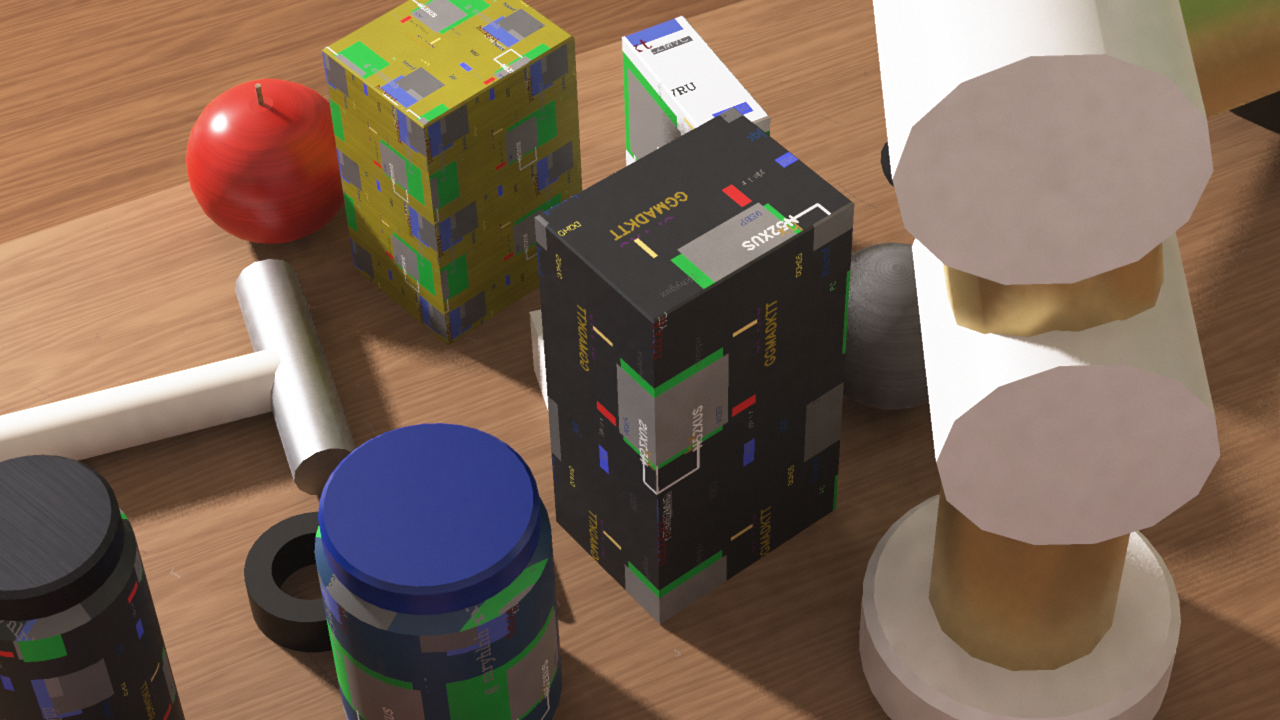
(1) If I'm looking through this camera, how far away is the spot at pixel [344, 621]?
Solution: 83.6 centimetres
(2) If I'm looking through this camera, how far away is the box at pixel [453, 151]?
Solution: 96.4 centimetres
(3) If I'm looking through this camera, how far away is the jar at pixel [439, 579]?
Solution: 81.2 centimetres
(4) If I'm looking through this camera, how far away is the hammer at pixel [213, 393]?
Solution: 98.8 centimetres
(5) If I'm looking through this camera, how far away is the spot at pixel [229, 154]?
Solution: 103.2 centimetres
